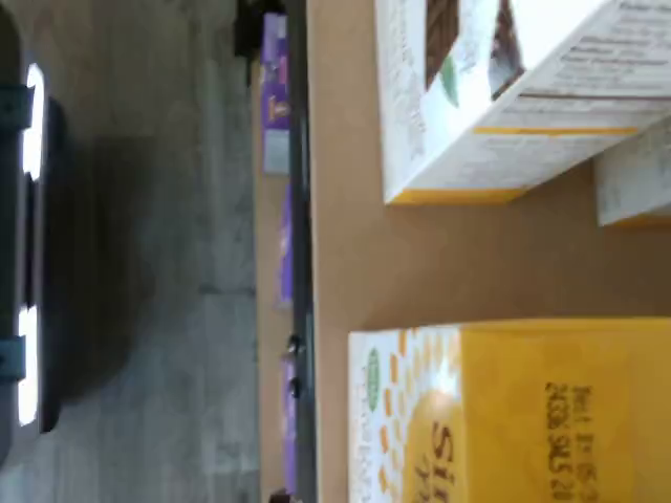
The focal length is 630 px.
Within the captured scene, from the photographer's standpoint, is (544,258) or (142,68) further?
(142,68)

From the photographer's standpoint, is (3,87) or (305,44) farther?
(3,87)

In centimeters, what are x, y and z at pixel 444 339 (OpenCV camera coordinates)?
(2.0, 1.5, 12.6)

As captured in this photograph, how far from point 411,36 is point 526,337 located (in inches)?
4.98

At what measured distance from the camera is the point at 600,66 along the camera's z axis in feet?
0.426

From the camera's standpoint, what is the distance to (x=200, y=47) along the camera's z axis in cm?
102.0

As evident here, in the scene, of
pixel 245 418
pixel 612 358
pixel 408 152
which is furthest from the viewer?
pixel 245 418

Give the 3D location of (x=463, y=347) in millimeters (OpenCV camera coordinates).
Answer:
(22, 16, 117)

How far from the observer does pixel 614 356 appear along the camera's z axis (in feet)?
0.398

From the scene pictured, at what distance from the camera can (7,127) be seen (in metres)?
0.599

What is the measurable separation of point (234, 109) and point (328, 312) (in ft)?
2.721

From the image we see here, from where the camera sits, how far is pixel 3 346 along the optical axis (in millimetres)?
568

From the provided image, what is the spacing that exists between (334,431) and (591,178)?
0.154 meters

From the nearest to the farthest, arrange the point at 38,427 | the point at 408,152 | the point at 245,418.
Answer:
the point at 408,152
the point at 38,427
the point at 245,418

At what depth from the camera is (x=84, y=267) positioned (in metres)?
0.940

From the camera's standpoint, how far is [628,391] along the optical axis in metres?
0.120

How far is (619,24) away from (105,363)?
3.038ft

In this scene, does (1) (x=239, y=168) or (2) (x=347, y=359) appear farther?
(1) (x=239, y=168)

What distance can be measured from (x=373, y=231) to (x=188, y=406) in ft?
2.489

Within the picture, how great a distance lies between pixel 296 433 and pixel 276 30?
0.568 m

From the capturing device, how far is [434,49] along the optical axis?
0.185 meters

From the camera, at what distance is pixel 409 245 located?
257mm

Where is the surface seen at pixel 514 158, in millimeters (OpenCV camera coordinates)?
(53, -32, 196)
